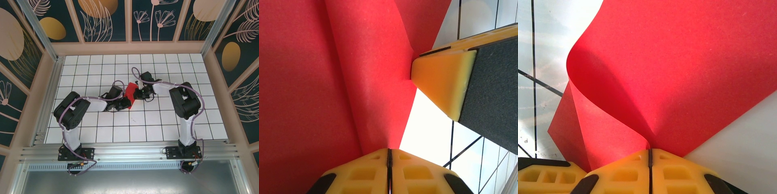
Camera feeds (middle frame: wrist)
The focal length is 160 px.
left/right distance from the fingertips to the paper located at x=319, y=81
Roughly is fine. Left by 3 centimetres
